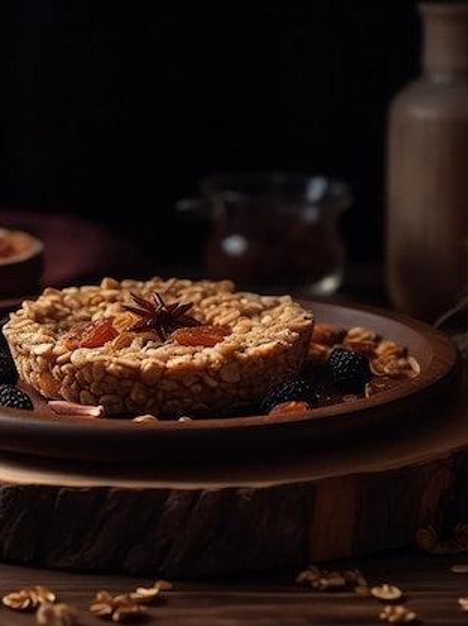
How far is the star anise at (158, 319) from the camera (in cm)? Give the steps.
Endpoints: (125, 305), (199, 326)
True size ≈ 2.9 cm
Size in pixels = √((199 - 125)² + (326 - 305)²) = 77 px
Focal length ≈ 2150 px
Depth = focal length · true size / size in pixels = 2150 · 2.9 / 77 = 81.0 cm
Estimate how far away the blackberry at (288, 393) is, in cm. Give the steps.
Endpoints: (260, 404), (316, 397)
True size ≈ 2.0 cm
Size in pixels = √((316 - 260)² + (404 - 397)²) = 56 px
Depth = focal length · true size / size in pixels = 2150 · 2.0 / 56 = 76.8 cm
